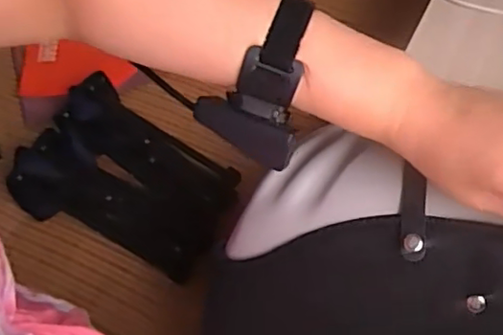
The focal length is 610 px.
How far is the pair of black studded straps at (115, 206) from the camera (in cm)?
99.2
